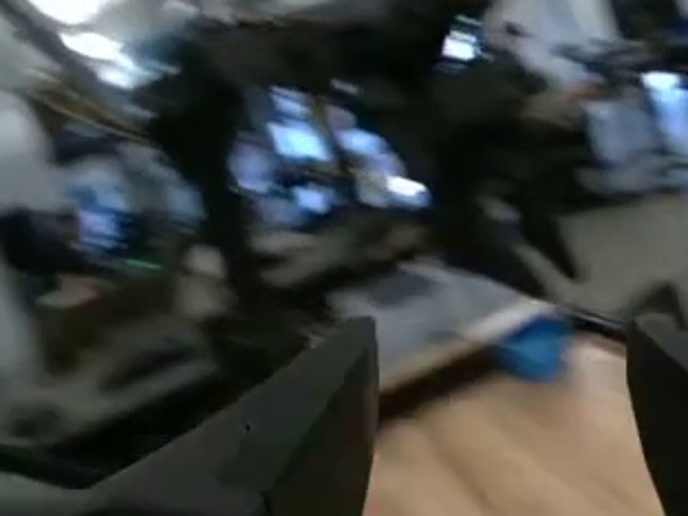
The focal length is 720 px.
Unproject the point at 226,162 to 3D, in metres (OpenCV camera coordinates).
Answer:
(-0.114, -0.096, 0.730)

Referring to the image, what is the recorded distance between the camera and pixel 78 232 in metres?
4.572

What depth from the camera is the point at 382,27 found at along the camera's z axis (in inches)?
17.45

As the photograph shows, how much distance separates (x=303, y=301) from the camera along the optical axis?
1167 millimetres

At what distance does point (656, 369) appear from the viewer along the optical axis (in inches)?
3.68

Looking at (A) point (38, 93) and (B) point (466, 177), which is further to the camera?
(A) point (38, 93)

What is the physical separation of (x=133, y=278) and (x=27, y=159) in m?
3.059

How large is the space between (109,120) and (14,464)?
401.8cm

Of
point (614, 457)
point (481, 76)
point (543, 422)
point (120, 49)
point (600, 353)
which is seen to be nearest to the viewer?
point (481, 76)

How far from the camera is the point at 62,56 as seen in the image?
4353 mm

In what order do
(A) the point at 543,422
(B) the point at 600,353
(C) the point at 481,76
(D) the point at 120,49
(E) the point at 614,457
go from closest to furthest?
(C) the point at 481,76
(E) the point at 614,457
(A) the point at 543,422
(B) the point at 600,353
(D) the point at 120,49

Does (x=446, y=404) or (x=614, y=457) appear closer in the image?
(x=614, y=457)

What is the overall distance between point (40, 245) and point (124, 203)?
54.9cm

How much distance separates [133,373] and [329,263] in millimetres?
366

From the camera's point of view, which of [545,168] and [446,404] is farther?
[446,404]

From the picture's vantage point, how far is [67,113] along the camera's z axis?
4.467 metres

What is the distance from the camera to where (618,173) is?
191.51 inches

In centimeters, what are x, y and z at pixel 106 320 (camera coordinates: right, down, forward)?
(-58.4, 15.5, 190.4)

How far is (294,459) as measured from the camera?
0.066 m

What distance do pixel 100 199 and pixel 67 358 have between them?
281.1 centimetres

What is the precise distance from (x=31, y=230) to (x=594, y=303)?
332.5 cm

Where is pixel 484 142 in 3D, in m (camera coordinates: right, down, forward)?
(0.084, -0.069, 0.418)

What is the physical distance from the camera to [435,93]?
1.486ft
